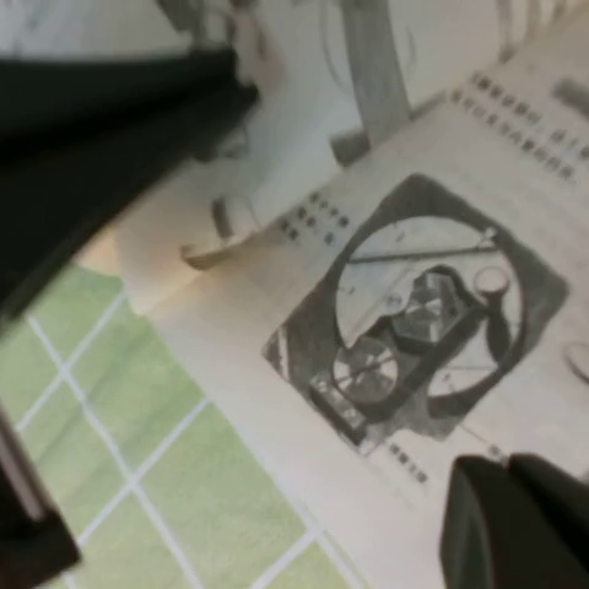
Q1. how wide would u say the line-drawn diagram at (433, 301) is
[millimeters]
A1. 59 mm

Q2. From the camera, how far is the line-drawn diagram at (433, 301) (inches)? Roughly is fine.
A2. 7 in

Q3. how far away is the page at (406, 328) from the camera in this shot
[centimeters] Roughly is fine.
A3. 17 cm

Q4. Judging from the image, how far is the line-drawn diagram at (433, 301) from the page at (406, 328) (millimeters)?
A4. 9 mm

